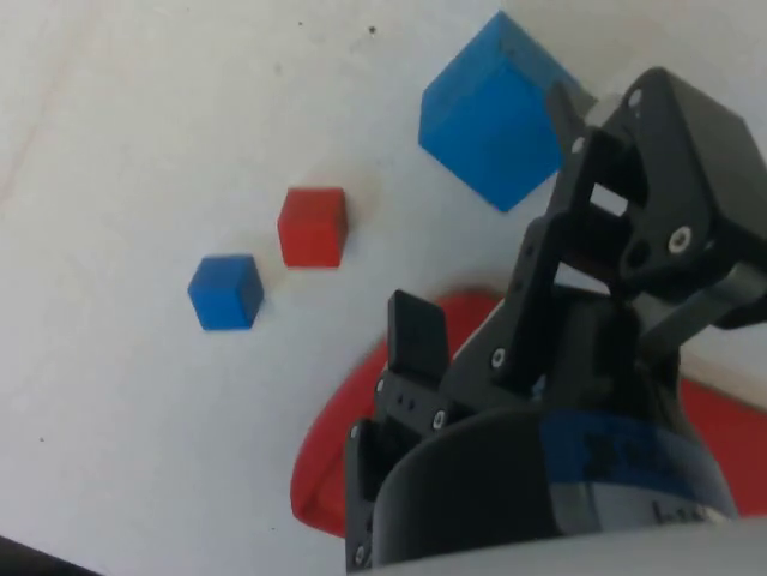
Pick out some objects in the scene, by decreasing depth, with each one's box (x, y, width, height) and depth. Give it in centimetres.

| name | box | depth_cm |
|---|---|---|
| red plate | [291, 289, 476, 247] | 45.3 |
| blue cube | [188, 254, 76, 76] | 38.1 |
| red cube | [278, 188, 70, 80] | 34.8 |
| blue cube | [419, 12, 161, 199] | 28.3 |

